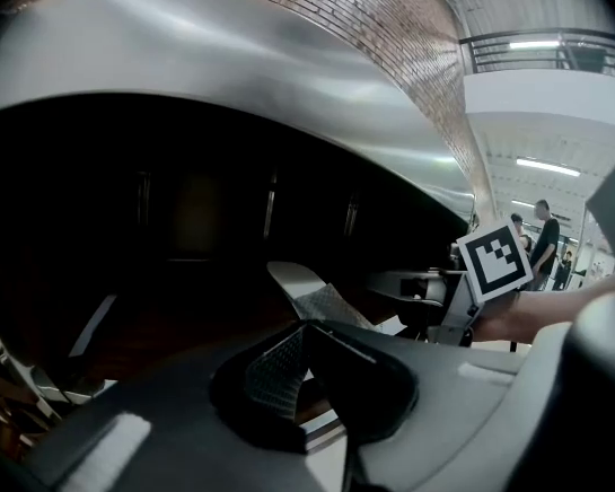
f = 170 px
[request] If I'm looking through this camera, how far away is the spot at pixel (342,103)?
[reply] Approx. 0.088 metres
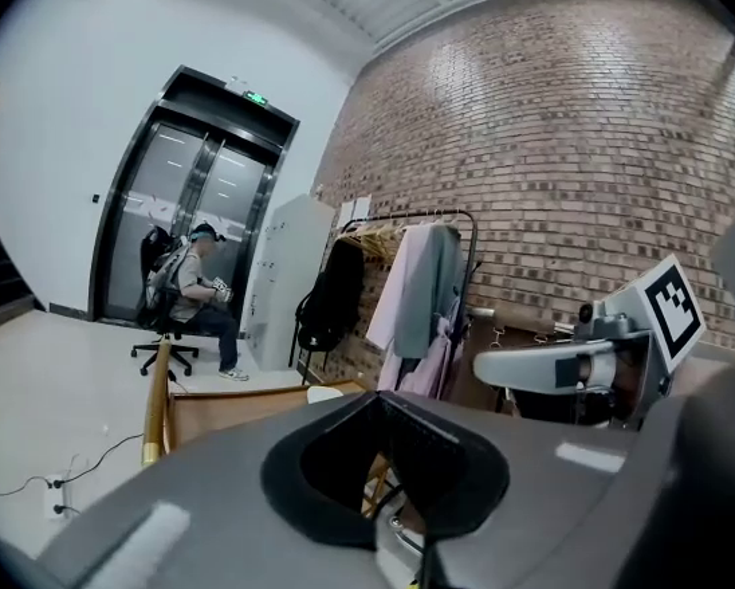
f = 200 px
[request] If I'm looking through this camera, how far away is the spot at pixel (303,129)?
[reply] Approx. 2.568 metres
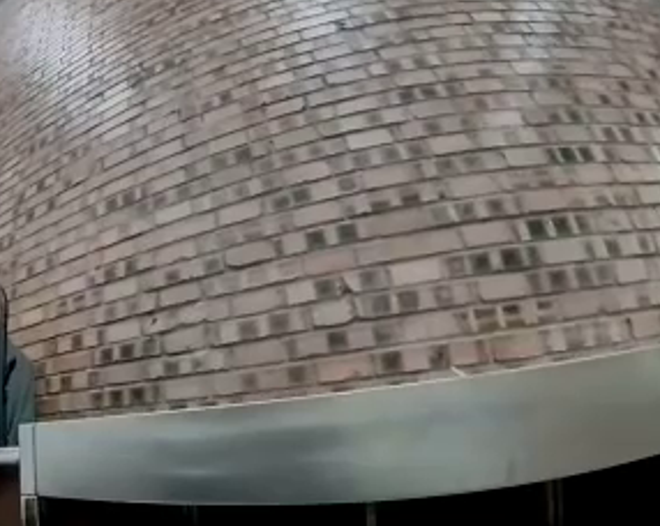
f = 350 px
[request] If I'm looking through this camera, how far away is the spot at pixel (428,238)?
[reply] Approx. 0.877 metres
